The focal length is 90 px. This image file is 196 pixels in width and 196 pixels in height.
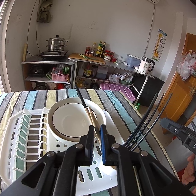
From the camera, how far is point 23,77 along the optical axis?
946 mm

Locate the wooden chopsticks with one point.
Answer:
(92,119)

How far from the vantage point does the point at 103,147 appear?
7.5cm

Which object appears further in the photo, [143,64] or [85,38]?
[85,38]

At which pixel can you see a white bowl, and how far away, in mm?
(75, 120), 255 mm

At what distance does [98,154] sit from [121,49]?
1.53 m

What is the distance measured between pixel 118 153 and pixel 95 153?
0.628 ft

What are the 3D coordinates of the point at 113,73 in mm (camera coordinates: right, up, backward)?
(281, 431, -1608)

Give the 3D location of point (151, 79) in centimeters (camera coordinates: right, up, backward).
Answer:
(99.9, 35.7, -151.6)

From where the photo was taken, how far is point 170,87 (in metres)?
1.53

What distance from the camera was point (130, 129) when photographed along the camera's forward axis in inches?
13.11

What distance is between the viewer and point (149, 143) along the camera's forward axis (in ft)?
0.94

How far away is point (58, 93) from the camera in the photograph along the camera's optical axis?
0.41 metres

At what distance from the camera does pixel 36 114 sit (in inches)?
11.08

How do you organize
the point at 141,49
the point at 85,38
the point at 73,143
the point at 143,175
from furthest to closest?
the point at 141,49, the point at 85,38, the point at 73,143, the point at 143,175

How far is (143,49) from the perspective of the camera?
1363 mm

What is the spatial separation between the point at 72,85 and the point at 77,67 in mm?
326

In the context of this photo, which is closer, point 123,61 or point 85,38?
point 85,38

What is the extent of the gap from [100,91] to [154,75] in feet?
5.73

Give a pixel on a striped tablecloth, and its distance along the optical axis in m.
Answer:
(22, 99), 0.323 m

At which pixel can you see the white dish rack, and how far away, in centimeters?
(27, 145), 18.3 centimeters
